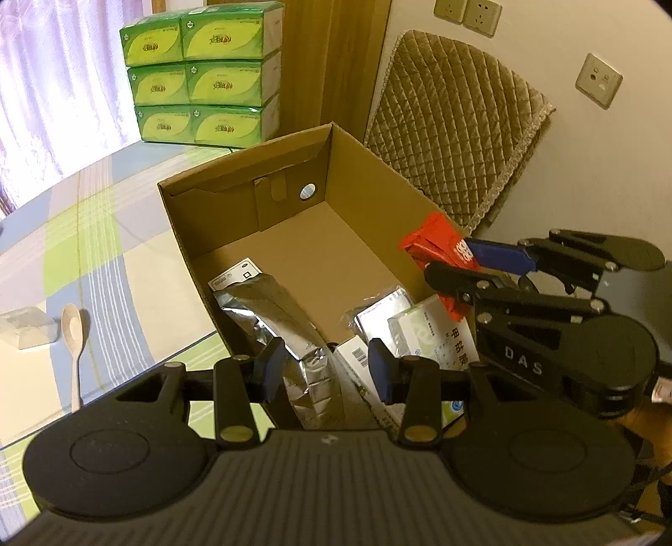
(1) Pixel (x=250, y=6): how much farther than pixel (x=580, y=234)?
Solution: about 6.0 inches
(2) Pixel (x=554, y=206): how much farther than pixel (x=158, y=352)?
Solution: about 10.8 inches
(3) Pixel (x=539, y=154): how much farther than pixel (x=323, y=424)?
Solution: about 13.2 inches
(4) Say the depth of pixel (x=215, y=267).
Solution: about 13.9 inches
